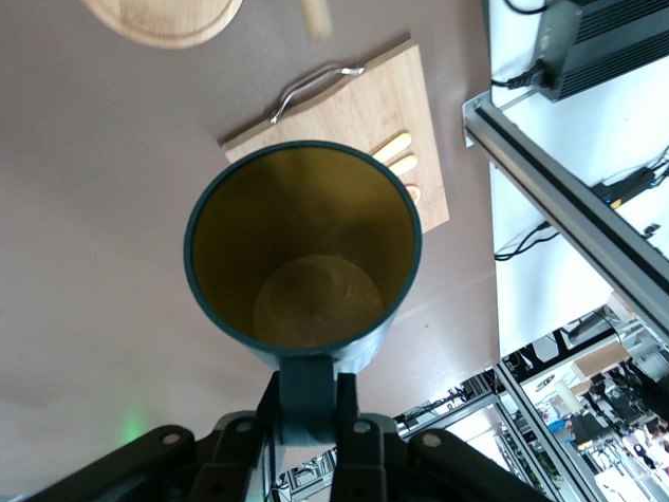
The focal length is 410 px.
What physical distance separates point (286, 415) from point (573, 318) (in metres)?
1.663

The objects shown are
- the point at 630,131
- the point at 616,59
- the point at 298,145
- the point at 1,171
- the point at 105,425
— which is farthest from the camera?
the point at 105,425

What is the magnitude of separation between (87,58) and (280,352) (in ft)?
1.183

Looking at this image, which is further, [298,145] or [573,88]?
[573,88]

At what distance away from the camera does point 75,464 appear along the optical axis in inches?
35.39

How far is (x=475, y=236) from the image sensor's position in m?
0.803

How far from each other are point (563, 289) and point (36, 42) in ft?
4.352

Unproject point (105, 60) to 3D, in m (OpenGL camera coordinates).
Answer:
(-0.201, 0.167, -0.359)

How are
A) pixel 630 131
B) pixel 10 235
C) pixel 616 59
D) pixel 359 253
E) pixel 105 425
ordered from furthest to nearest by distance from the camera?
pixel 105 425
pixel 630 131
pixel 616 59
pixel 10 235
pixel 359 253

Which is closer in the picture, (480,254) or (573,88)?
(573,88)

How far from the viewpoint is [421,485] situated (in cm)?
10.4

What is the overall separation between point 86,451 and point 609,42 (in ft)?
3.814

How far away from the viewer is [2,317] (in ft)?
1.720

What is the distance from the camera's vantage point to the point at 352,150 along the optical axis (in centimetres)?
14.8

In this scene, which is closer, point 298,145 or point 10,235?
point 298,145

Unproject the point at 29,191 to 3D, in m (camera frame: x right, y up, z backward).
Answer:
(-0.312, 0.061, -0.419)

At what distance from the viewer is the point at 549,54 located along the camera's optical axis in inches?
19.95

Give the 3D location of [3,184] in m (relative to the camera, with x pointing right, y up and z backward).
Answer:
(-0.326, 0.066, -0.404)

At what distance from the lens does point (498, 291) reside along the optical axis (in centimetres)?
105.0

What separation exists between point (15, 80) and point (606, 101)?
0.775 m

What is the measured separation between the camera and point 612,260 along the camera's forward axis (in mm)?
383

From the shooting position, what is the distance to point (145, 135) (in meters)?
0.420

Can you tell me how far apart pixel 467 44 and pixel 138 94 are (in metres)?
0.365
